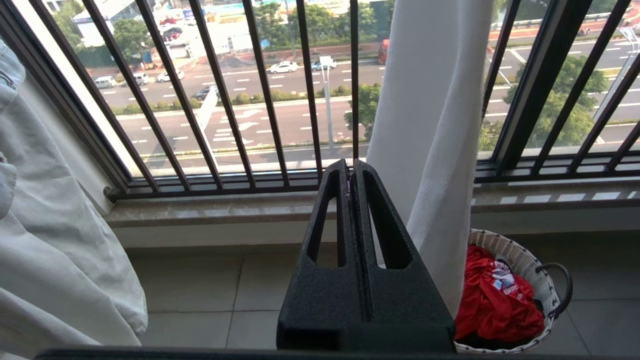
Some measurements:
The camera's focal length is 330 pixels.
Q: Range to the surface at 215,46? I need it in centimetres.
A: 92.0cm
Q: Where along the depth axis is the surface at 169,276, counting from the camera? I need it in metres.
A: 1.403m
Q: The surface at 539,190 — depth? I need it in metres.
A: 1.216m
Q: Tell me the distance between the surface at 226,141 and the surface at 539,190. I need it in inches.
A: 46.8in
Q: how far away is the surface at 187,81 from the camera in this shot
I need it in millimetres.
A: 1004mm
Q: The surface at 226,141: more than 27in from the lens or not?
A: yes
